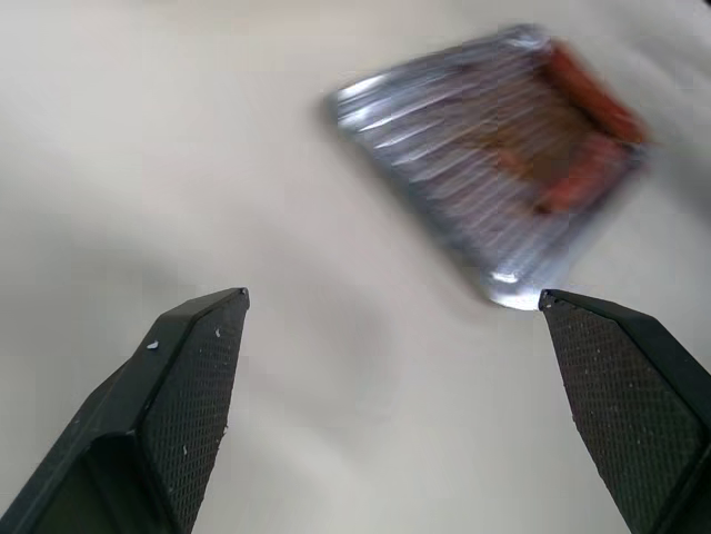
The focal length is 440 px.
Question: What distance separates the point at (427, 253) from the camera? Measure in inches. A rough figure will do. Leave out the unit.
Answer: 8

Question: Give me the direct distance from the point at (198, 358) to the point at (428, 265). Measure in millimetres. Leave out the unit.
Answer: 137

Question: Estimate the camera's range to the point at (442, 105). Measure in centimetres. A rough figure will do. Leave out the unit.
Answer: 25

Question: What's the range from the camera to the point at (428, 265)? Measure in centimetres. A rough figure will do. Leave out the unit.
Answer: 20

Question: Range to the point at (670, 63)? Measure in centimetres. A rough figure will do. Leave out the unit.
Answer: 42

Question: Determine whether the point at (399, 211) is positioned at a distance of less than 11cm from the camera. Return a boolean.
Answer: False

